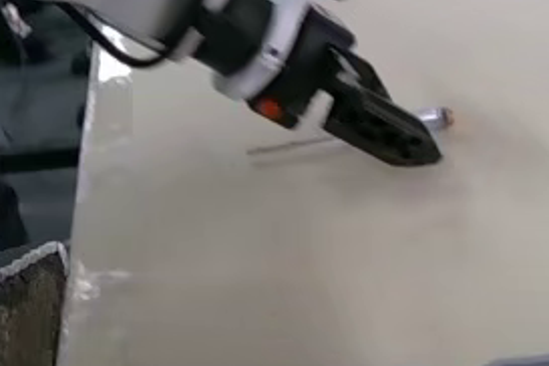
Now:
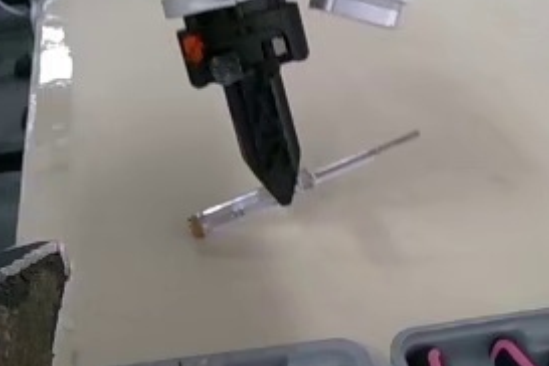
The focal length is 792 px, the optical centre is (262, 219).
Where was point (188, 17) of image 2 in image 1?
moved
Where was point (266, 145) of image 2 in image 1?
moved
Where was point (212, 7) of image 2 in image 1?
moved
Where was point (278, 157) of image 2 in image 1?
moved
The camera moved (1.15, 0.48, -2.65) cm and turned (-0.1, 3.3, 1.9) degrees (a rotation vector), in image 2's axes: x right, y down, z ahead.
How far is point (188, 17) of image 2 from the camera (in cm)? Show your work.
Same point in image 1: it moved, so can't triangulate
Depth: about 38.5 cm
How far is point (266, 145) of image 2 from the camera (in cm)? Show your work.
Same point in image 1: it moved, so can't triangulate
Depth: about 40.7 cm
